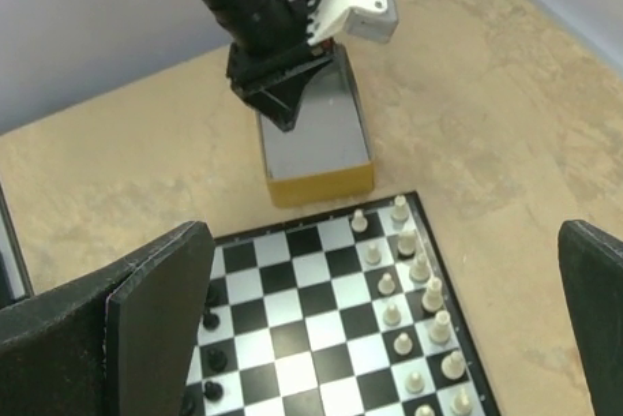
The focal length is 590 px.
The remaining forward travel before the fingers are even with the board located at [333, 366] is 10.7 centimeters.
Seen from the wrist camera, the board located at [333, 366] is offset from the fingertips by 4.8 centimeters to the left.
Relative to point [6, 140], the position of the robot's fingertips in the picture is lower.
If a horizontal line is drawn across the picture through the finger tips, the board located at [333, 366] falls below it.
